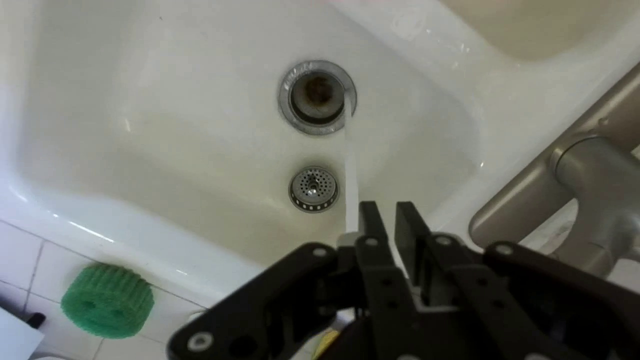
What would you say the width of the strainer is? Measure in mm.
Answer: The strainer: about 83mm.
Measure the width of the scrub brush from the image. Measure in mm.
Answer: About 98mm.
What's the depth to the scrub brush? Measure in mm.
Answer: About 440mm from the camera.
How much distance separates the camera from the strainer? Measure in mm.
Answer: Close to 609mm.
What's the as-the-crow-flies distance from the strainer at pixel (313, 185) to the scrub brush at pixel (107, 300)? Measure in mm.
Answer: Just about 326mm.
